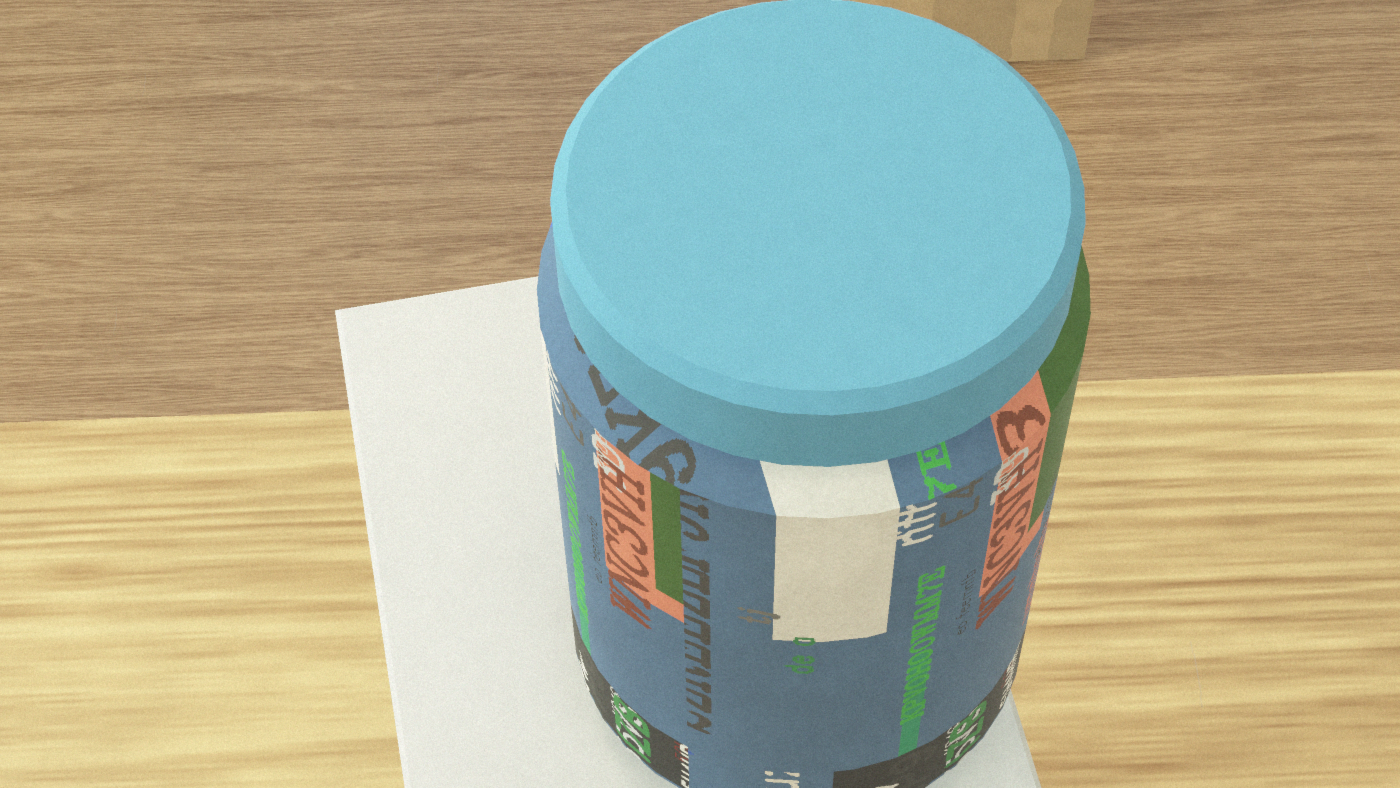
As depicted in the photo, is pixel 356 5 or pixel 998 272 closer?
pixel 998 272

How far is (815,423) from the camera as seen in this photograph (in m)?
0.278

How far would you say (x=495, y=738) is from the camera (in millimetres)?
376

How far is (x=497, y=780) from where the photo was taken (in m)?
0.372

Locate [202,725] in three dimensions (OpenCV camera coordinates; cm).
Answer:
(-14.6, 9.7, 70.2)

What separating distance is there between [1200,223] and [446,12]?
0.599 m

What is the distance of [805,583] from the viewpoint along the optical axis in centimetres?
30.3

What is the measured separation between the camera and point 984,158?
0.970 feet

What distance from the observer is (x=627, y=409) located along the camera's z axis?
295 millimetres

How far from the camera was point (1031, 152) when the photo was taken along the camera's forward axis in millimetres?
296

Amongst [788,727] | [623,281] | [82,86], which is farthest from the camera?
[82,86]

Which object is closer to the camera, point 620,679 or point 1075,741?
point 620,679

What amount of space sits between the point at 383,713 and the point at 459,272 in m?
1.034

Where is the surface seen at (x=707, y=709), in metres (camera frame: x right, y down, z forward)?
(0.001, 0.044, 0.338)

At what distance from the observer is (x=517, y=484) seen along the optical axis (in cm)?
40.3

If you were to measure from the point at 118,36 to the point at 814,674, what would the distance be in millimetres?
1628

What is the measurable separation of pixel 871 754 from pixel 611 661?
0.131 ft

